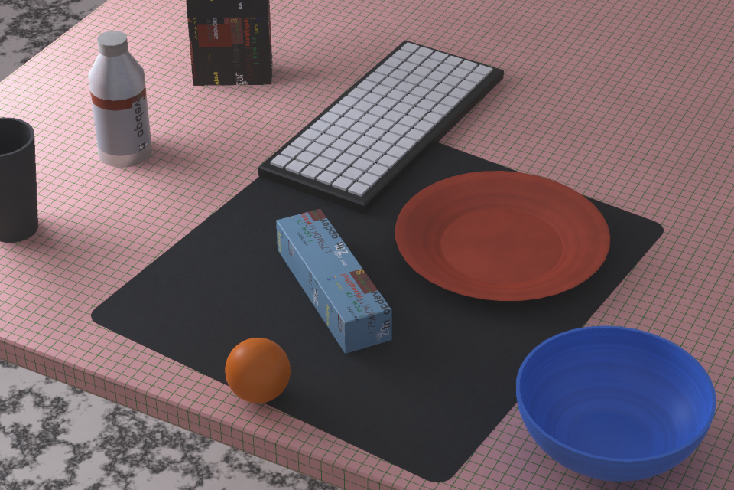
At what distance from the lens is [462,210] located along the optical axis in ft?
5.358

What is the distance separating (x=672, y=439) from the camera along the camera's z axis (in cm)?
136.8

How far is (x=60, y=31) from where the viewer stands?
342.7 cm

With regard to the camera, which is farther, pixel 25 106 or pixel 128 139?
pixel 25 106

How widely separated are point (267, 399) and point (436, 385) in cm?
15.2

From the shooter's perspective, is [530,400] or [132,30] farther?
[132,30]

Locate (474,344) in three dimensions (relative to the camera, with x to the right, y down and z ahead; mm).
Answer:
(98, 90, 1481)

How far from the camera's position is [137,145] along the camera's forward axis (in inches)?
66.80

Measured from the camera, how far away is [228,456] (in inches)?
95.63

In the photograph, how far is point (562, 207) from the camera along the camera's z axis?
1626mm

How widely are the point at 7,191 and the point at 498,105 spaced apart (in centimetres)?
55.6

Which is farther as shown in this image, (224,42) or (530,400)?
(224,42)

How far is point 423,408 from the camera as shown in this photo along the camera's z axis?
4.640ft

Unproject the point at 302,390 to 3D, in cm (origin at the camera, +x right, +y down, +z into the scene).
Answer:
(-5.7, 12.9, 143.3)

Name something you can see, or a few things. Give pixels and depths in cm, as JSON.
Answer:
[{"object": "plate", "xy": [502, 236], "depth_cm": 160.2}, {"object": "bowl", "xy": [615, 402], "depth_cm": 141.1}]

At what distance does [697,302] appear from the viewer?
152.8 centimetres

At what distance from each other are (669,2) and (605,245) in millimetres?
527

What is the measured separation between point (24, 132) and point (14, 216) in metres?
0.082
